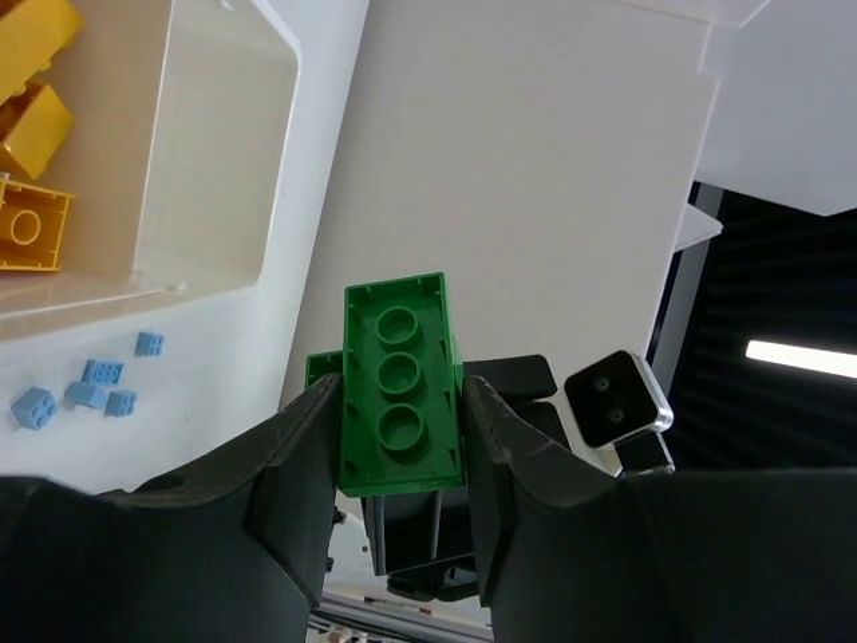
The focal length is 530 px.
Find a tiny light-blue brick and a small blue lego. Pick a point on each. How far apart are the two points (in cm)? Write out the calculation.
Tiny light-blue brick: pixel (85, 394), depth ≈ 30.8 cm
Small blue lego: pixel (34, 407), depth ≈ 27.2 cm
Offset across the image ≈ 0.4 cm
Depth offset = 30.8 - 27.2 = 3.6 cm
Total distance = √(offset across the image² + depth offset²) = √(0.4² + 3.6²) = 3.6 cm
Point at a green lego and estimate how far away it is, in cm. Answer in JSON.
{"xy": [399, 415], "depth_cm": 14.0}
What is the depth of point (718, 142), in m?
1.21
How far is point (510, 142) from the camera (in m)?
0.80
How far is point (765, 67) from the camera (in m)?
0.90
